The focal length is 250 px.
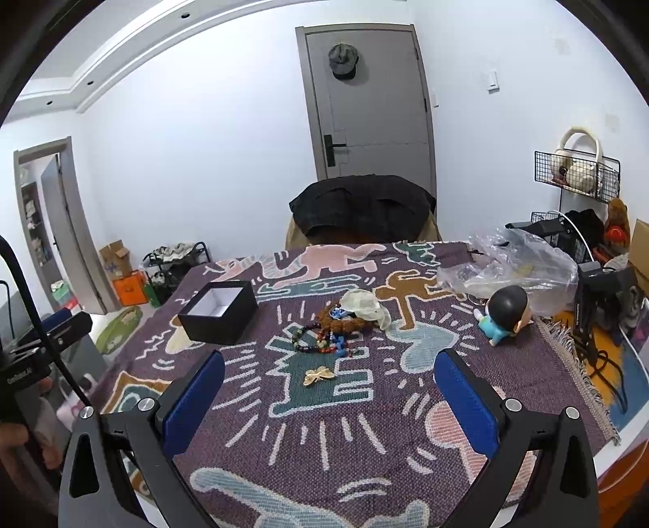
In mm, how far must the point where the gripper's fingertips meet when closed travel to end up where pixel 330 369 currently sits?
214

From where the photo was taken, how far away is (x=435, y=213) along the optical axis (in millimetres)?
1784

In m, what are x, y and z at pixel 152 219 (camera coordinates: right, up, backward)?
(-1.618, 0.547, -1.834)

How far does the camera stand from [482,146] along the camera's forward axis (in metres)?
0.952

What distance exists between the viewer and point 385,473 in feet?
0.607

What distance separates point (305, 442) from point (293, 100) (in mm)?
1907

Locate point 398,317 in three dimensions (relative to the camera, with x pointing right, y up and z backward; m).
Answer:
(0.117, -0.063, -0.403)

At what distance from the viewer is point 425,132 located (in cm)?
152.7

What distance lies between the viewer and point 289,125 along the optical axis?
5.039 feet

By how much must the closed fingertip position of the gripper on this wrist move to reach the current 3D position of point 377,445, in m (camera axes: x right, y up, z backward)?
(0.051, -0.138, -0.088)

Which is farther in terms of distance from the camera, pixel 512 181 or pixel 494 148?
pixel 494 148

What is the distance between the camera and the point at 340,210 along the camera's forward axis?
802mm

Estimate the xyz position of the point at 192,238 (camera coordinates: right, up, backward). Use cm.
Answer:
(-119.0, 35.7, -193.8)

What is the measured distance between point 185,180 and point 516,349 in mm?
2219

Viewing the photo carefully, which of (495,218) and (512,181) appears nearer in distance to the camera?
(512,181)

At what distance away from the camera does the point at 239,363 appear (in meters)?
0.351

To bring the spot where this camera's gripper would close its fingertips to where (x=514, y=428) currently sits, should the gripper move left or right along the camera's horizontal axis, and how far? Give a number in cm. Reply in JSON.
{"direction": "right", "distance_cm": 5.6}

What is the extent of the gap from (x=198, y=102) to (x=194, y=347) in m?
1.955

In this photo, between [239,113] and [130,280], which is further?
[130,280]

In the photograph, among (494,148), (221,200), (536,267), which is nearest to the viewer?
(536,267)

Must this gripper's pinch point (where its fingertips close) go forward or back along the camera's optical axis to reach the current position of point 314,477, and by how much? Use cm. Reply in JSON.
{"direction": "forward", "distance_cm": 6.3}

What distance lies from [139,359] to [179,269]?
70.58 inches

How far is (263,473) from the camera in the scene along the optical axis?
0.197 metres

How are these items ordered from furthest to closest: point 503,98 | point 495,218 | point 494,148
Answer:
point 495,218
point 494,148
point 503,98

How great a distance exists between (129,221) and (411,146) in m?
2.609

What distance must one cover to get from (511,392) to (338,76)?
1931 mm

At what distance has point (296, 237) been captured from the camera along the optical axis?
0.826 meters
